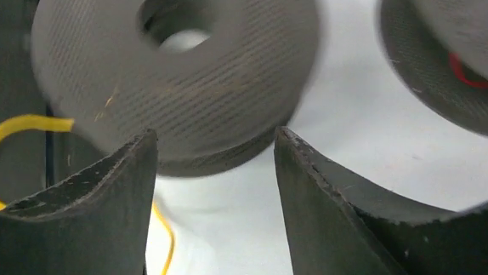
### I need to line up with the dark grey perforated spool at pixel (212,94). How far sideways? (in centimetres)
left 0.2 centimetres

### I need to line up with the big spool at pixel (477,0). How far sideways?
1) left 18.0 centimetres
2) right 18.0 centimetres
2) right 18.0 centimetres

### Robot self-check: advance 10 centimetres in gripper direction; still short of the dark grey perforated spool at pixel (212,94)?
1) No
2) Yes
1) No

